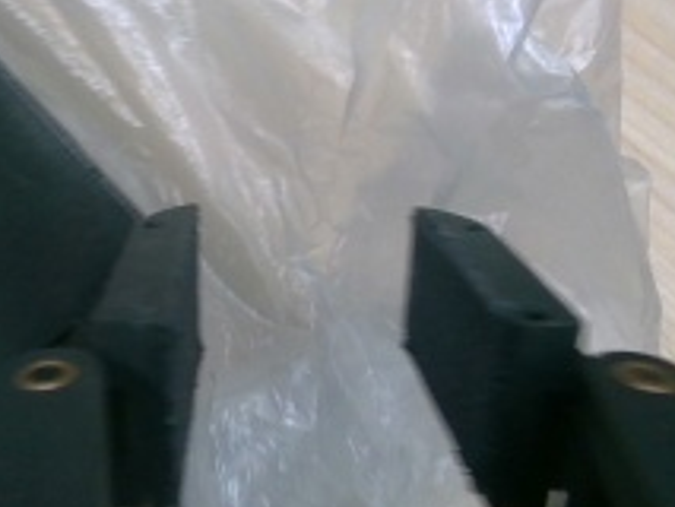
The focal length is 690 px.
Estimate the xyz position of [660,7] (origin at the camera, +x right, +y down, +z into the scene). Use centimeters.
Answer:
(9.1, -7.0, 20.5)

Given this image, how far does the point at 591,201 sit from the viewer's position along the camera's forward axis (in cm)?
17.6

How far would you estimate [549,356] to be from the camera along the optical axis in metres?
0.076

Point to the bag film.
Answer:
(337,33)

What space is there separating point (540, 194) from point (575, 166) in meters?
0.012

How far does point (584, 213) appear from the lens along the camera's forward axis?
17.6cm

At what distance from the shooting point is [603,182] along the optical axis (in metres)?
0.178

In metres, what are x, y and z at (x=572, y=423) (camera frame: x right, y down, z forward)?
(0.024, 0.018, 0.076)

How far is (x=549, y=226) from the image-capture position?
0.570 feet

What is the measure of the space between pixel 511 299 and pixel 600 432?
0.017 metres

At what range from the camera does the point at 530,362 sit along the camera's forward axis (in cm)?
7.5

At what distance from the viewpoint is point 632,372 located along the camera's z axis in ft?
0.244

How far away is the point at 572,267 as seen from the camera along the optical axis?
0.567 feet

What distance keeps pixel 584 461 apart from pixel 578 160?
0.119m

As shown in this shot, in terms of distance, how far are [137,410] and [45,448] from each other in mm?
16
